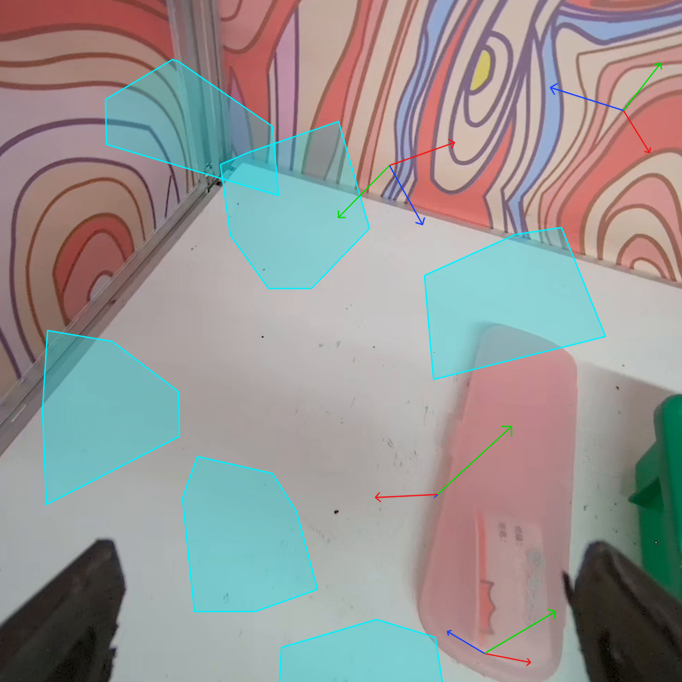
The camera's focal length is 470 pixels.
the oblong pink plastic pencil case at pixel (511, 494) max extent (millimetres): 216
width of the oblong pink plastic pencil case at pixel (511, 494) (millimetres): 84
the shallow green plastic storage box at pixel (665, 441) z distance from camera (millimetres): 273
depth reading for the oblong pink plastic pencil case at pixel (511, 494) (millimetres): 289
